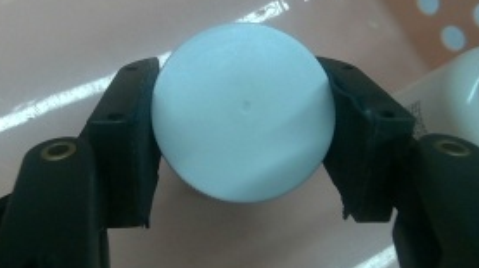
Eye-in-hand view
| the round white cap at pixel (242,99) grasp width | 3.8 cm. |
